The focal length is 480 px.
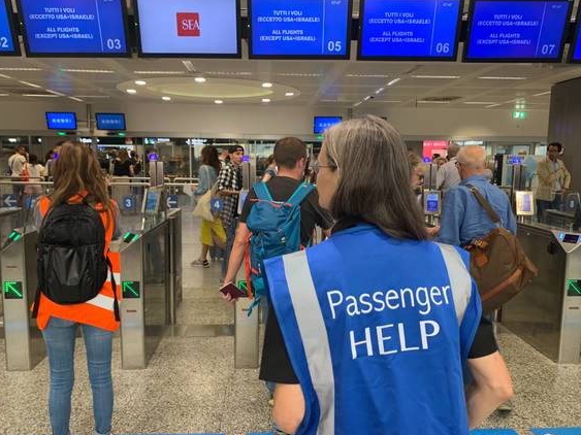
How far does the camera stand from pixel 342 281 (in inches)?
33.0

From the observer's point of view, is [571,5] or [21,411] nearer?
[21,411]

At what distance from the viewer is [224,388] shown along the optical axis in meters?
2.90

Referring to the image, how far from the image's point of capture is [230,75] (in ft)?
25.9

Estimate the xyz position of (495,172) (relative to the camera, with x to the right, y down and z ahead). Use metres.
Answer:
(3.99, -0.87, 9.40)

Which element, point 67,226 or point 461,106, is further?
point 461,106

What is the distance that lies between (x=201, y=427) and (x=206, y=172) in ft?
11.2

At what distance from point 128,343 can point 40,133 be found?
12.0 meters

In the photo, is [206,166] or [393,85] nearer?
[206,166]

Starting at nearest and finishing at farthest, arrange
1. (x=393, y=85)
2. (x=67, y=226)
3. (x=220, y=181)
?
(x=67, y=226) < (x=220, y=181) < (x=393, y=85)

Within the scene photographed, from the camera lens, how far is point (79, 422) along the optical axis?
249cm

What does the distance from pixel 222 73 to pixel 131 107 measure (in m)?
6.29

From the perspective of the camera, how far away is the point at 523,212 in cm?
383

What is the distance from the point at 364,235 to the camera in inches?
34.6

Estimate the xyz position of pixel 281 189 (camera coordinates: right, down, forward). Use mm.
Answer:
(-47, -142, 2412)

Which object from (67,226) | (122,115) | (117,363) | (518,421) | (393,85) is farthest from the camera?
(122,115)

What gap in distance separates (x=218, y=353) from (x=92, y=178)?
1813 mm

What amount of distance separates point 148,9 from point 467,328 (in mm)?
3663

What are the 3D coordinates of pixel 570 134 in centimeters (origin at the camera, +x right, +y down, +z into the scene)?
(463, -138, 803)

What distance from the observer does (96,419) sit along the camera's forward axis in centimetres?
214

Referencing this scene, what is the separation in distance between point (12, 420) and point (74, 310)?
105 centimetres

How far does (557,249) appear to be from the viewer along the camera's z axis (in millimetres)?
3420

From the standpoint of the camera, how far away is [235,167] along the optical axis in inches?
206
